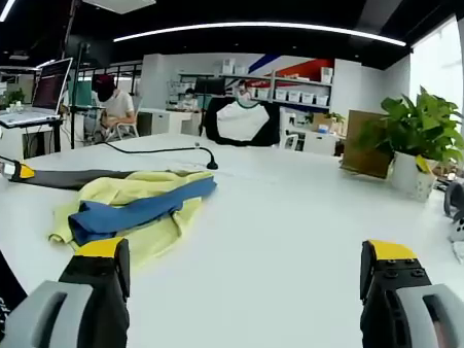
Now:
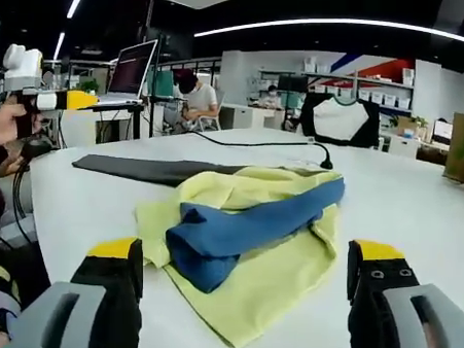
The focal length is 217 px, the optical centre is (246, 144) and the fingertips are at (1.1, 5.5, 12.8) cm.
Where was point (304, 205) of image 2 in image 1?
[169, 199]
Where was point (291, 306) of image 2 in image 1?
[140, 265]
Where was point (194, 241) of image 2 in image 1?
[83, 222]
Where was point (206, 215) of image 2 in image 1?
[92, 206]
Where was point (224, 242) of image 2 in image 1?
[105, 224]
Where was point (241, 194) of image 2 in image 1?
[125, 193]
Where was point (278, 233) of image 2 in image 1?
[145, 218]
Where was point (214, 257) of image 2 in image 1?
[97, 233]
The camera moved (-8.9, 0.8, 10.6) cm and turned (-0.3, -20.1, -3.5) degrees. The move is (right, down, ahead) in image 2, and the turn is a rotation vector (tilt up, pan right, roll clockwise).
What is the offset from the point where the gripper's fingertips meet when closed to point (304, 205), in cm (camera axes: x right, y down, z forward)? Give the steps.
Same point in image 1: (169, 199)
Lens distortion: too large to triangulate
Depth by eye ≈ 28.1 cm
Right of the camera ≈ 7.9 cm
Down from the camera ≈ 8.4 cm
From the fingertips = (right, down, depth) - fingertips = (7.9, 8.4, 28.1) - (1.1, 5.5, 12.8) = (6.8, 2.9, 15.3) cm
Between the fingers? no
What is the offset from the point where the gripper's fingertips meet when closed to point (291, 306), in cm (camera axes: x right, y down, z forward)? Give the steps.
Same point in image 1: (140, 265)
Lens distortion: too large to triangulate
Depth by eye ≈ 13.5 cm
Right of the camera ≈ 3.6 cm
Down from the camera ≈ 13.0 cm
From the fingertips = (right, down, depth) - fingertips = (3.6, 13.0, 13.5) - (1.1, 5.5, 12.8) = (2.5, 7.5, 0.7) cm
Between the fingers? no
